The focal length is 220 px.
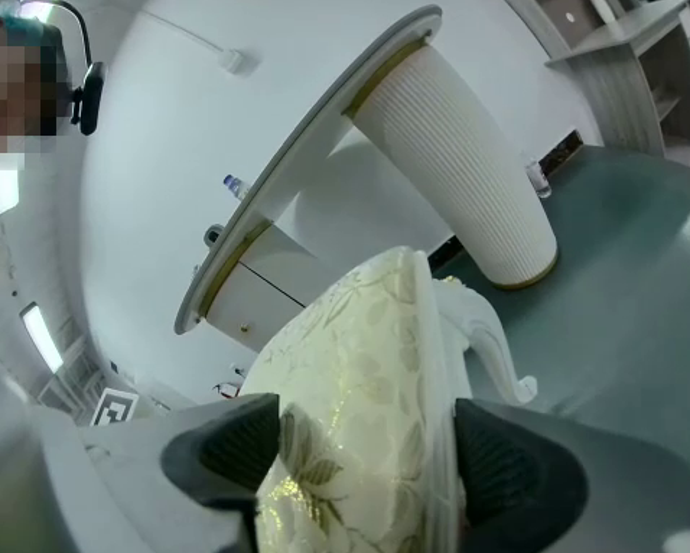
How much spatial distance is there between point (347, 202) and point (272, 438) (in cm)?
68.9

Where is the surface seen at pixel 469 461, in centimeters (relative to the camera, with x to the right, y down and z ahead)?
(4.5, 6.8, 5.7)

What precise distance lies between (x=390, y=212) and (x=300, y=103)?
0.449m

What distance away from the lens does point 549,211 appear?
1.543 ft

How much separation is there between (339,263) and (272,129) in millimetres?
535

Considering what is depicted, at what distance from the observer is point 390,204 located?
2.141ft

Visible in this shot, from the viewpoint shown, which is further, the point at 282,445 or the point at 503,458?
the point at 282,445

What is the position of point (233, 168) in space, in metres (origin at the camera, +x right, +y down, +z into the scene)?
(-0.436, -0.419, 0.763)

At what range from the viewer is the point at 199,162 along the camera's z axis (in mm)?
784

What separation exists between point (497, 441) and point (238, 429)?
81mm

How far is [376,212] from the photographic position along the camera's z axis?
0.685m

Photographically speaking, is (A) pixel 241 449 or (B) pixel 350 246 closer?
(A) pixel 241 449

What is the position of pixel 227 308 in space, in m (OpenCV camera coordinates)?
(-0.329, 0.086, 0.572)

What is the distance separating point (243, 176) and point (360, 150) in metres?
0.469

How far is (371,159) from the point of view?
0.590 metres

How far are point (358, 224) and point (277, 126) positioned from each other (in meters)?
0.429

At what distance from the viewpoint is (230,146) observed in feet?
2.349

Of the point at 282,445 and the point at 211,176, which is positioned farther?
the point at 211,176

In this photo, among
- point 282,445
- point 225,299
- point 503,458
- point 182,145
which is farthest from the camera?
point 182,145

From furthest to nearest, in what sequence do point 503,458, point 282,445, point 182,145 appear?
point 182,145 → point 282,445 → point 503,458

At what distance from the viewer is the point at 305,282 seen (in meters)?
0.611

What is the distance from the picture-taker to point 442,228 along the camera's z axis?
0.650 meters

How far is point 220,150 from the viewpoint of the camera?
28.91 inches
